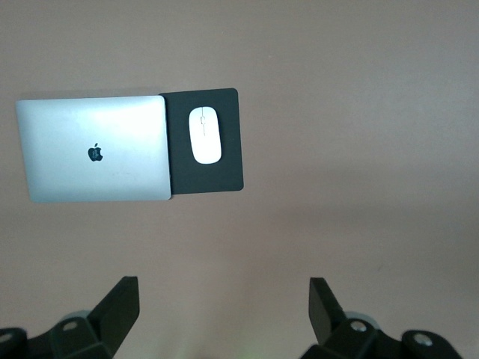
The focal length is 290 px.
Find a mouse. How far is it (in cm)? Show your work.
Location: (203, 117)
Endpoints: (201, 107), (208, 163)
Span in pixels = sqrt((208 - 201)^2 + (163 - 107)^2) = 56 px
Actual span: about 11.5 cm
Distance from the camera = focal length * actual span / span in pixels = 290 * 11.5 / 56 = 59.6 cm
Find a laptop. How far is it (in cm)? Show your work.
Location: (92, 149)
Endpoints: (22, 152), (167, 147)
Span in pixels = sqrt((167 - 22)^2 + (152 - 147)^2) = 145 px
Actual span: about 30.5 cm
Distance from the camera = focal length * actual span / span in pixels = 290 * 30.5 / 145 = 61.0 cm
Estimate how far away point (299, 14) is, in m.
0.558
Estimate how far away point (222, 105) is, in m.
0.585
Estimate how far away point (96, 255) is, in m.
0.640
